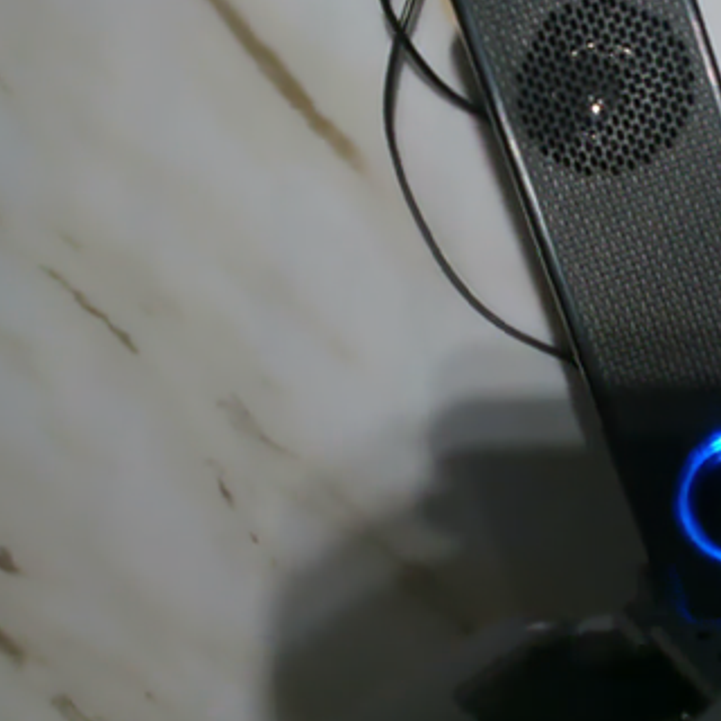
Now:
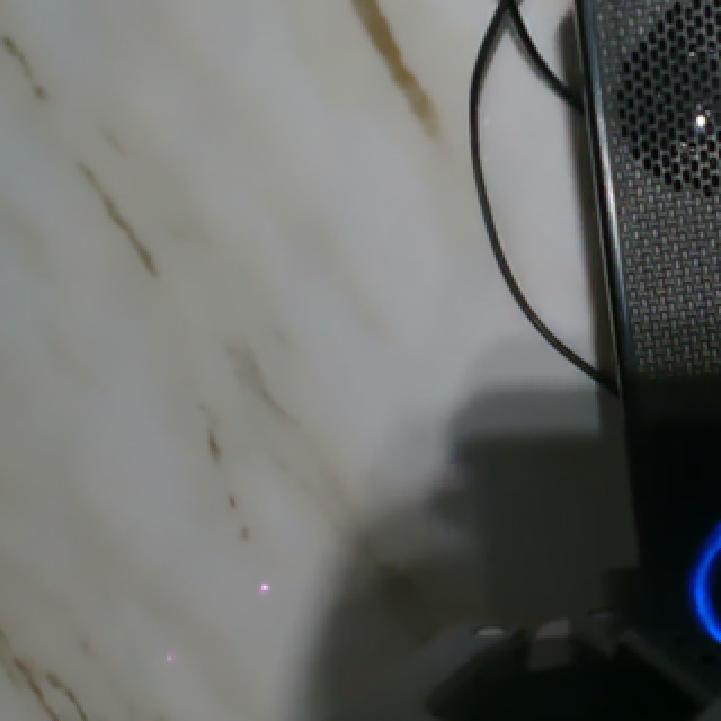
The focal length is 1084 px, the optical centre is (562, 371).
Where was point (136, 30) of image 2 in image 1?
[67, 132]
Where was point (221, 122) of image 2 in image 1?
[165, 200]
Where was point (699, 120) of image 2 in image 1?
[594, 109]
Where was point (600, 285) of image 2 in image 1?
[540, 271]
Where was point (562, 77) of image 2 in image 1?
[464, 95]
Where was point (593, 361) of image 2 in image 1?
[548, 339]
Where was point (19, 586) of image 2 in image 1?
[76, 659]
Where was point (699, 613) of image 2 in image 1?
[687, 532]
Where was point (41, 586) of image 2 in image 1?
[96, 655]
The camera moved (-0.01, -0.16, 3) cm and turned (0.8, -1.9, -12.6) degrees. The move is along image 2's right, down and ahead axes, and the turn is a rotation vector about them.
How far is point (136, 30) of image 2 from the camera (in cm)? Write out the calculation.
In image 1: (67, 132)
Lens distortion: too large to triangulate
Depth ≈ 30.9 cm
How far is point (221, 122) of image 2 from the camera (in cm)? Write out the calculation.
In image 1: (165, 200)
Lens distortion: small
Corrected for the turn = (165, 200) rotated by (-0.8, 1.9, 12.6) degrees = (250, 140)
Disparity in x = 250 − 221 = 29 px
Pixels from centre = 250 − 562 = -312 px
Depth = (focal length × move right − pixels from centre × move ahead) ÷ disparity = (1084 × (-0.01) − (-312) × 3) ÷ 29 = (-10.84 − (-936)) ÷ 29 = 925.16 ÷ 29 = 31.9 cm
